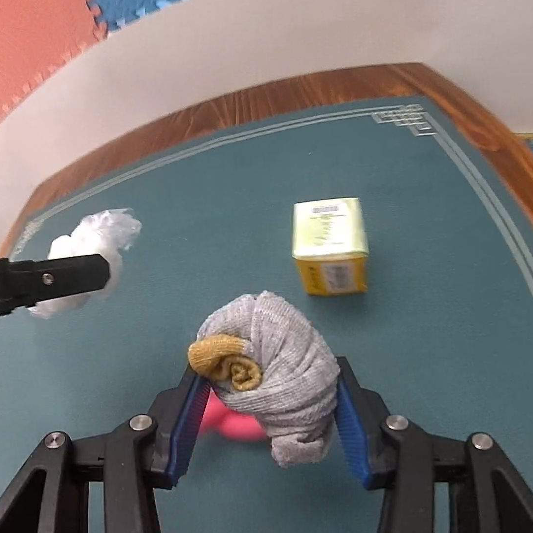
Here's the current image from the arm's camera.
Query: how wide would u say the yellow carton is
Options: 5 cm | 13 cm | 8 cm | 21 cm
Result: 5 cm
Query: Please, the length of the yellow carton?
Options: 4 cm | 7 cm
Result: 7 cm
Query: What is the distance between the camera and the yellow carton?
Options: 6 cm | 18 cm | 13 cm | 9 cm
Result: 18 cm
